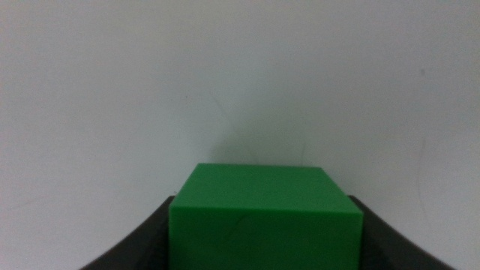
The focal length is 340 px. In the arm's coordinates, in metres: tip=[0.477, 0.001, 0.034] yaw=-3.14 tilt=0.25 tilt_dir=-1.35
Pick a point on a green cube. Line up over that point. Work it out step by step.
Green cube: at (262, 217)
Where the gripper would land: (259, 224)
Gap right in the image ≈ 0.001 m
Gap up in the image ≈ 0.011 m
Image right, in the arm's axes = (cos(yaw), sin(yaw)) = (cos(-3.14), sin(-3.14)) = (-1.000, -0.002)
Image up, in the arm's axes = (-sin(yaw), cos(yaw)) = (0.002, -1.000)
Move = gap right × image right + gap up × image up = 0.001 × (-1.000, -0.002) + 0.011 × (0.002, -1.000) = (-0.001, -0.011) m
Target = tip + move = (0.477, 0.001) + (-0.001, -0.011) = (0.476, -0.010) m
Distance to move = √((-0.001)² + (-0.011)²) = 0.011 m
Lined up to begin with (within 0.02 m)? 0.011 < 0.02, so yes
